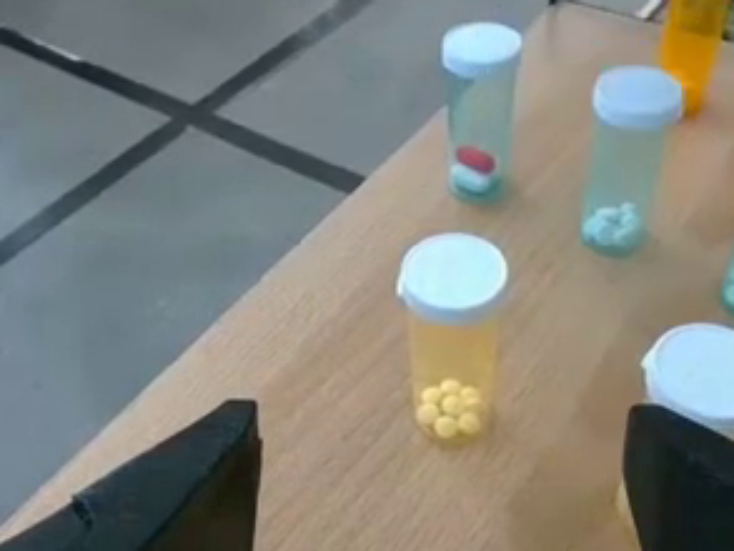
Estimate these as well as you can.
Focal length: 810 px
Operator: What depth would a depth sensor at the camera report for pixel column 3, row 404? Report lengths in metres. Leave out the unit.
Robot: 1.49
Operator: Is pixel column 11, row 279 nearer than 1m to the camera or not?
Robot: No.
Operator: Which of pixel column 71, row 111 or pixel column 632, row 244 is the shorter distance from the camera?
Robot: pixel column 632, row 244
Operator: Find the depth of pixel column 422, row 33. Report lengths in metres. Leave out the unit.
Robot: 2.32
